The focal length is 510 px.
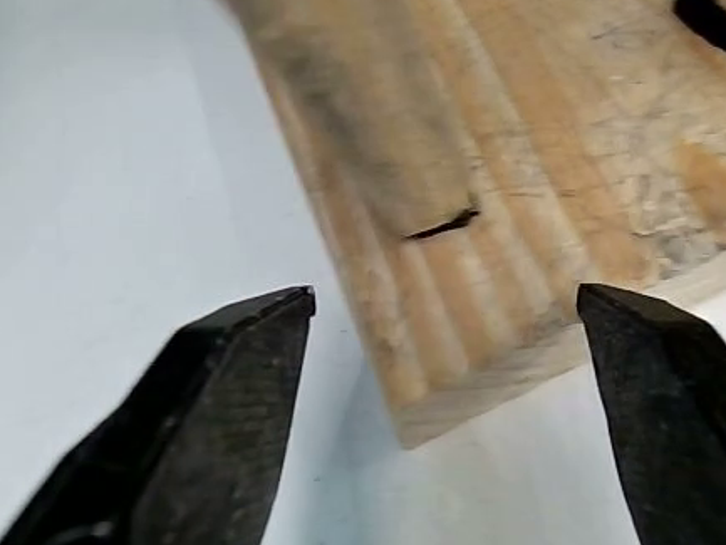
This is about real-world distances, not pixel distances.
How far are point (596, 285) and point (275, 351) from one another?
59 mm

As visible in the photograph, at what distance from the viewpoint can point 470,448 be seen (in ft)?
0.394

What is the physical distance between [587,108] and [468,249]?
2.34 inches

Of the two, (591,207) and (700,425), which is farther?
(591,207)

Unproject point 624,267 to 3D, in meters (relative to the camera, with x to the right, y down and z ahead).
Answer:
(0.061, -0.001, 0.112)

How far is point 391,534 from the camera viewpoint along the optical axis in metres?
0.114

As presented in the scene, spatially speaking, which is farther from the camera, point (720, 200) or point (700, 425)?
point (720, 200)

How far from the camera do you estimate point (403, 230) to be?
13.1 centimetres

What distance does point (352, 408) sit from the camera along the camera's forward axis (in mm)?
132

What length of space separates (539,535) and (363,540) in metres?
0.039

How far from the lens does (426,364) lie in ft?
0.368

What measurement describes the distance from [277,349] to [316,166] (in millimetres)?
80

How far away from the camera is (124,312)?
0.154 meters

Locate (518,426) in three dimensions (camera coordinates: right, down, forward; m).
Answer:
(0.038, 0.038, 0.120)

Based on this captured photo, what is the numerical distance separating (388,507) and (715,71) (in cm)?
15.1

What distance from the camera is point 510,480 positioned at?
11.4cm

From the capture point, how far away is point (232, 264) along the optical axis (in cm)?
15.5

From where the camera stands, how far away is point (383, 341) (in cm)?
11.8

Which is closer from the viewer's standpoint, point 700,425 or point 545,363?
point 700,425

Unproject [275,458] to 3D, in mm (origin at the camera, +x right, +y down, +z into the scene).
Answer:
(-14, 30, 84)

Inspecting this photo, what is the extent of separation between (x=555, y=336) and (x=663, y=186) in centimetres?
5.2
